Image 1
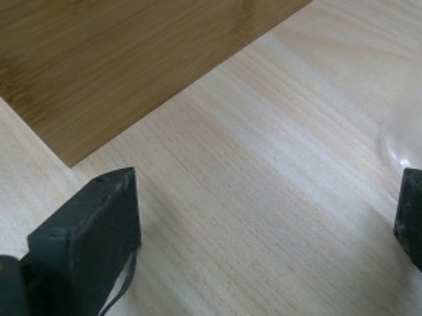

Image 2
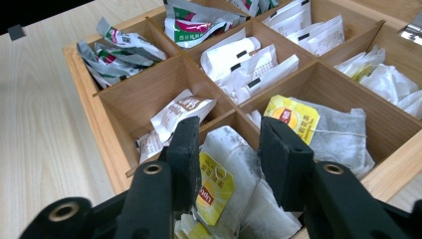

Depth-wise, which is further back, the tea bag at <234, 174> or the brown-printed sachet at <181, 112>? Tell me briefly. The brown-printed sachet is the farther one.
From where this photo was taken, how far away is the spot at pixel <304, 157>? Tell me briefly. Roughly 68mm.
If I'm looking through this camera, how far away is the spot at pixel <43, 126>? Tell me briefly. About 238mm from the camera.
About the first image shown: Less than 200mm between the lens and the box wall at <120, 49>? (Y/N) Y.
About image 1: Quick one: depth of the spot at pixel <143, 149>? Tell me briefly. Roughly 119mm from the viewpoint.
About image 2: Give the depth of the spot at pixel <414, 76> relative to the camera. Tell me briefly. Roughly 161mm from the viewpoint.
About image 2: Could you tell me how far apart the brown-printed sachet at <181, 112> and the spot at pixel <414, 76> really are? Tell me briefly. roughly 175mm
